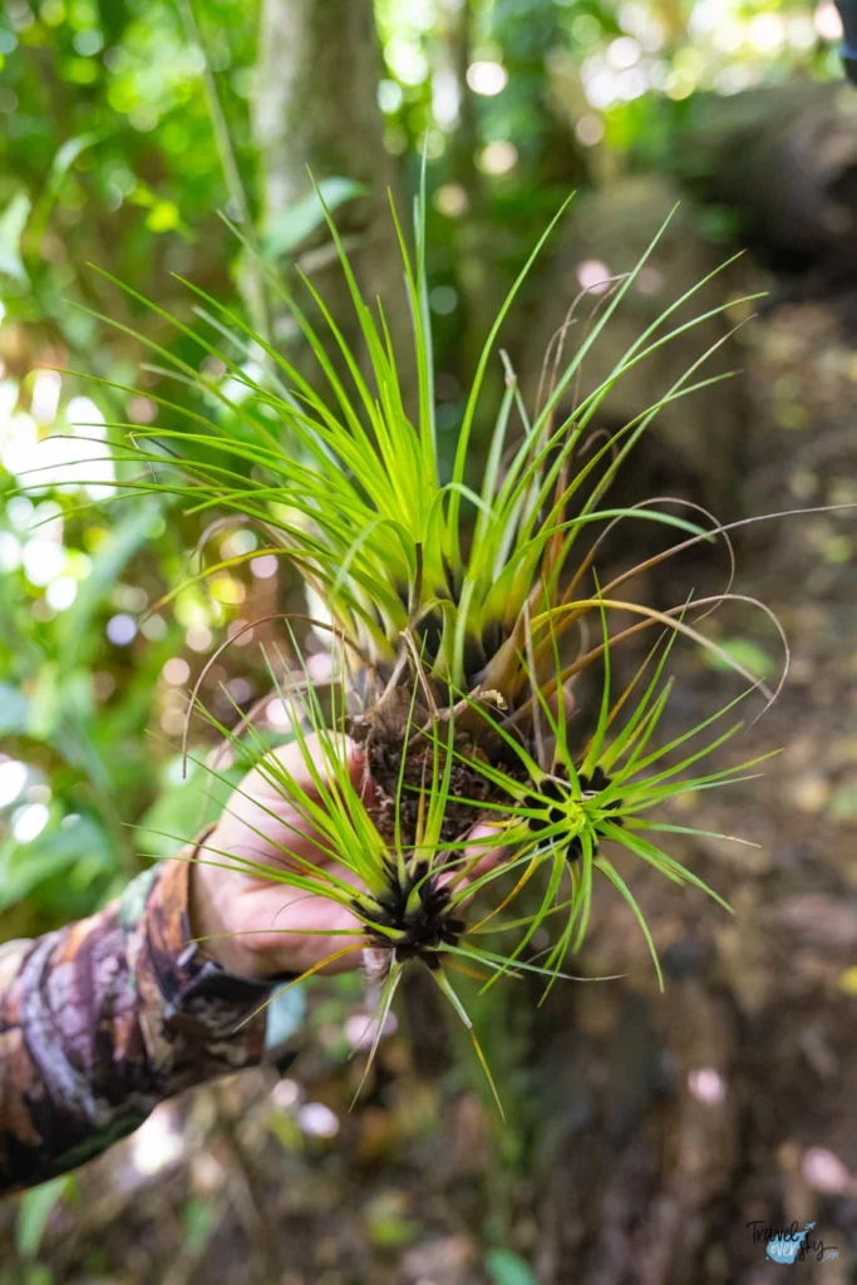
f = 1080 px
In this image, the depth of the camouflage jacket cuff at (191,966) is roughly 55.0 centimetres.
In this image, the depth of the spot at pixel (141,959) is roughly 56.3 centimetres.
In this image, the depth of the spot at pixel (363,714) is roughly 42.7 centimetres.
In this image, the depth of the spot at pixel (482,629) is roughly 42.1 centimetres.
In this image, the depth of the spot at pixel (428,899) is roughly 41.3 centimetres.
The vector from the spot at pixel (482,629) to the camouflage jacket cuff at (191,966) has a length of 25.8 centimetres.
